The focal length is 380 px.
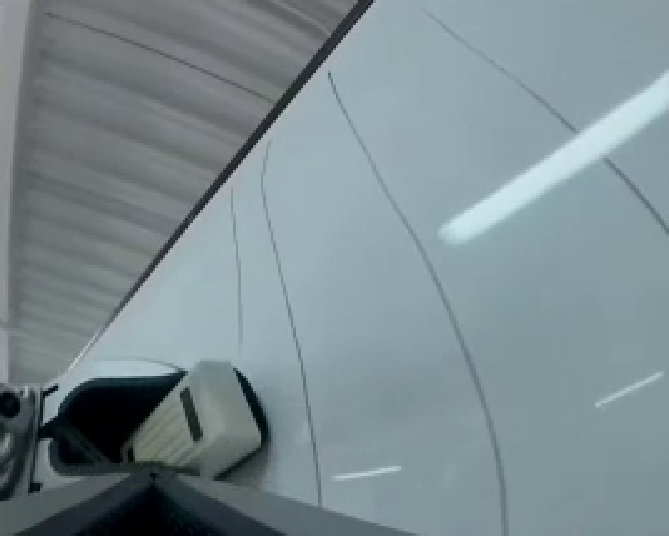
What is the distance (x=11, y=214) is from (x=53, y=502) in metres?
2.169

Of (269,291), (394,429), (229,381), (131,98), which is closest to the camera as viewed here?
(394,429)

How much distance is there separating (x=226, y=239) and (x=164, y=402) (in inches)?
8.11

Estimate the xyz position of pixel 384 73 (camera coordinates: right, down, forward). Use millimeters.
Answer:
(43, -136, 275)

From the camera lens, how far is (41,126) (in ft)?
4.669

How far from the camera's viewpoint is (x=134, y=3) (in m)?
1.200

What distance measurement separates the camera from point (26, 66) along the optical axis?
3.467 ft

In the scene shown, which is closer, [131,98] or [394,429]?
[394,429]

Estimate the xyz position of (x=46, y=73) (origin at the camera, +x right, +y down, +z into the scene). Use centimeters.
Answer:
(-119.0, -92.1, 125.0)

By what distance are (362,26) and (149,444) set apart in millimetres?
369

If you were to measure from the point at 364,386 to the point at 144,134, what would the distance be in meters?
1.865

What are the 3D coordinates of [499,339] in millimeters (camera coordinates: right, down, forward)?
(64, 26, 154)

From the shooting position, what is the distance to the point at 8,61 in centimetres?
95.3

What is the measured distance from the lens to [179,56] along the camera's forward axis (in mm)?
1424

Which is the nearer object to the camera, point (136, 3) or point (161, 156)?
point (136, 3)

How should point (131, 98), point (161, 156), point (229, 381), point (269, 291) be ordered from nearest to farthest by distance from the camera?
point (229, 381) → point (269, 291) → point (131, 98) → point (161, 156)

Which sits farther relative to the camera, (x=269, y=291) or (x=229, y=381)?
(x=269, y=291)

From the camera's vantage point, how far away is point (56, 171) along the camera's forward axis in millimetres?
1636

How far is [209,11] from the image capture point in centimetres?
133.3

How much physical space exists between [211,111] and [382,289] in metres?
1.736

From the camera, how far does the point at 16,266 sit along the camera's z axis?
2031 millimetres

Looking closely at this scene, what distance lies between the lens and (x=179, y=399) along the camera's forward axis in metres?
0.196

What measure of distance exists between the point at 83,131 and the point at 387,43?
182.2cm
